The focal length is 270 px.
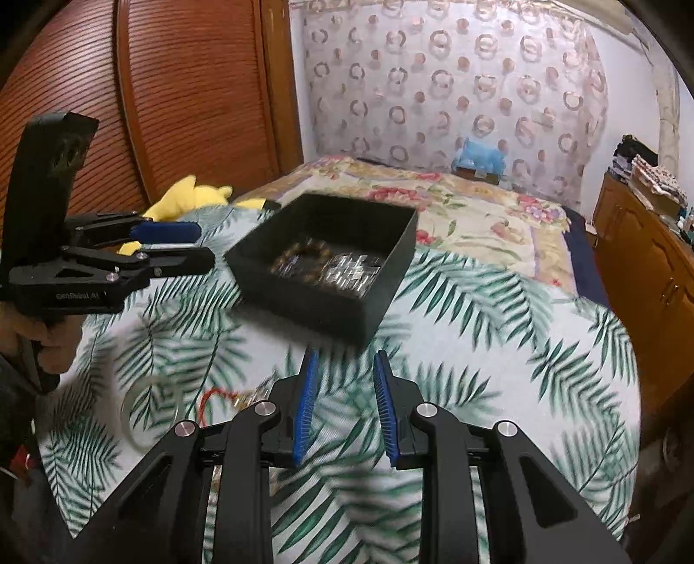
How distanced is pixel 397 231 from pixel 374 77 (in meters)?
1.997

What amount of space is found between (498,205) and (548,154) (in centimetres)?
96.7

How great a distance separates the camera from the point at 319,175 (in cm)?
121.8

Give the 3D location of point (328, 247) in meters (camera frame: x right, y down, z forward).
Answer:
(-0.018, -0.050, 0.291)

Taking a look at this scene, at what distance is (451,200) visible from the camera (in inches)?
40.33

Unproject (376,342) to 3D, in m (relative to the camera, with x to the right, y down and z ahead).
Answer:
(0.023, 0.038, 0.200)

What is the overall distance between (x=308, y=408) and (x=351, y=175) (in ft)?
4.344

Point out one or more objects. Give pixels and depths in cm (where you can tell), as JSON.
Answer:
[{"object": "yellow plush toy", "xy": [191, 195], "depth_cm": 62.3}, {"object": "clear bangle", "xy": [142, 408]}, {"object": "brown bead bracelet", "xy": [299, 253]}, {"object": "open black box", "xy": [312, 308], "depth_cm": 18.7}]

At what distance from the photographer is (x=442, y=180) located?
3.808 ft

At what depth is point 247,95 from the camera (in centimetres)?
93.8

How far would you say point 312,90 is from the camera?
1761 millimetres

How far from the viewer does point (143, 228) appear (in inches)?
6.21

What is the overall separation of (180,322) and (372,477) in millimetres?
221

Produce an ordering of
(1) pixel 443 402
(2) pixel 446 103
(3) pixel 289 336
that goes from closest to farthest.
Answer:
(1) pixel 443 402
(3) pixel 289 336
(2) pixel 446 103

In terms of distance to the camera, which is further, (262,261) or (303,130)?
(303,130)

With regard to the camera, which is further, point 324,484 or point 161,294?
point 161,294

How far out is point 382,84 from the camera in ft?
4.989

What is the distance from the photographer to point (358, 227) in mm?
270
